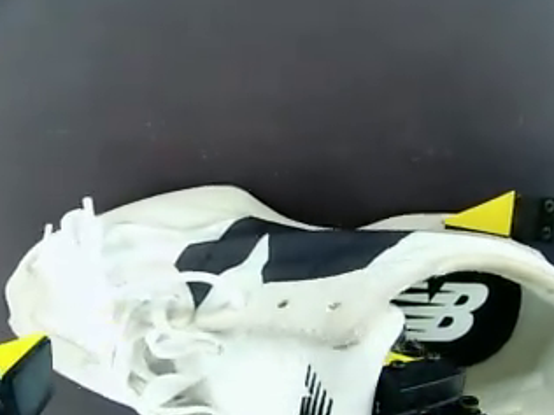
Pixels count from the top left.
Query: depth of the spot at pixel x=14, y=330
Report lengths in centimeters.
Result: 15.6 centimeters
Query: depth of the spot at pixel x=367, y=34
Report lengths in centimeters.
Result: 18.9 centimeters
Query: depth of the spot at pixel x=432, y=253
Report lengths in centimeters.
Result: 11.7 centimeters
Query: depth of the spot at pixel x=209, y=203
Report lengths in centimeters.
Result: 17.7 centimeters
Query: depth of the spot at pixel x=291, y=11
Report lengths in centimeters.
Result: 19.0 centimeters
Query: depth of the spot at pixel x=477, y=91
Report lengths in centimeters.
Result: 18.6 centimeters
